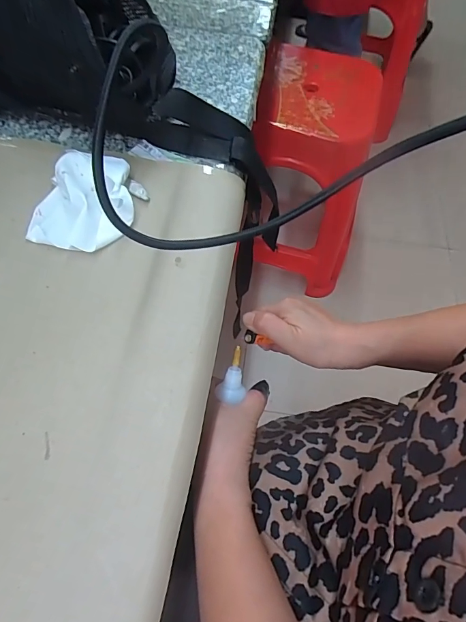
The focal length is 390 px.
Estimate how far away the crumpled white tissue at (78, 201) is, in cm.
31.7
